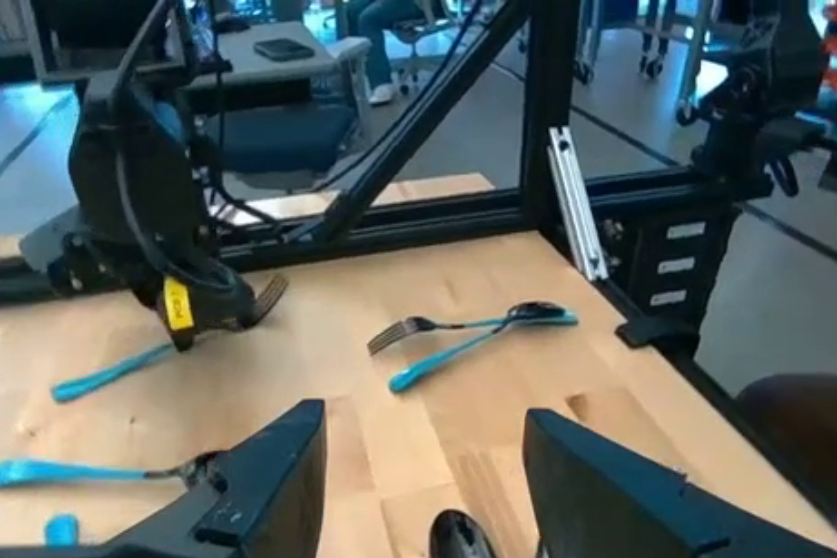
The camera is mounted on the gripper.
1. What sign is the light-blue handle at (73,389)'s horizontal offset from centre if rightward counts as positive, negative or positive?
Negative
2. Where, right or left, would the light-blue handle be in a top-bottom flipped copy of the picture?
Left
